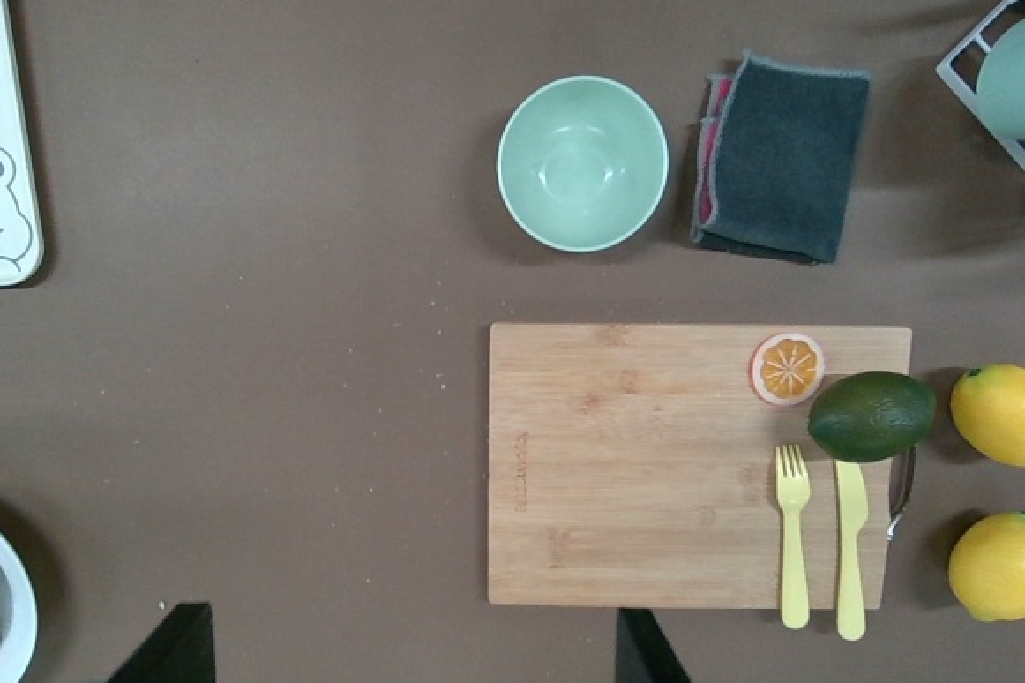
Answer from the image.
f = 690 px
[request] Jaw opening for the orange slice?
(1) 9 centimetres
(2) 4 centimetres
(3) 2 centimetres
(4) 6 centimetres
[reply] (4)
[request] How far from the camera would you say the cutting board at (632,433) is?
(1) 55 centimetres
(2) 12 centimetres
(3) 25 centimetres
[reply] (1)
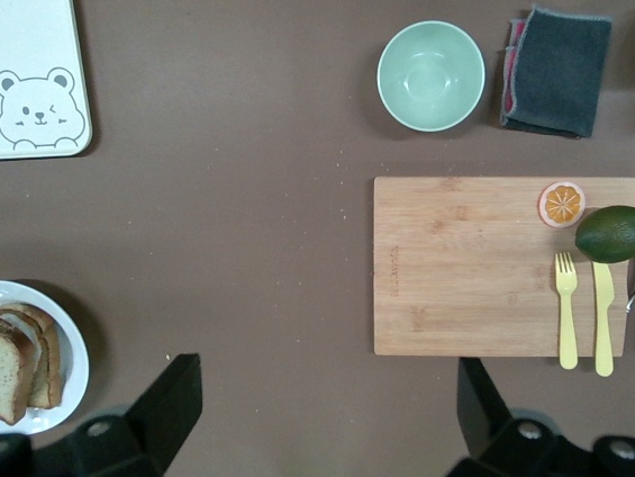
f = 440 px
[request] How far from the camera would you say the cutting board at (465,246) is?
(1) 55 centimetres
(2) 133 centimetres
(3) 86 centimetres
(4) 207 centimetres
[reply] (1)
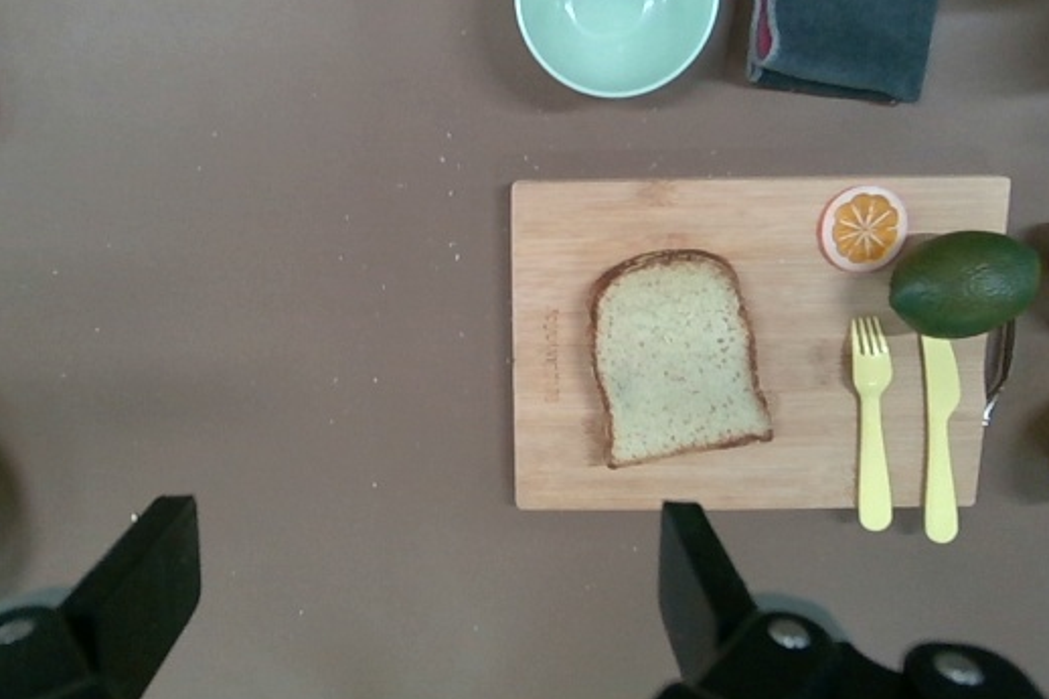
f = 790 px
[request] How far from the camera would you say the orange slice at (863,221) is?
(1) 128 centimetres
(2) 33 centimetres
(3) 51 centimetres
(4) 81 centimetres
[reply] (3)
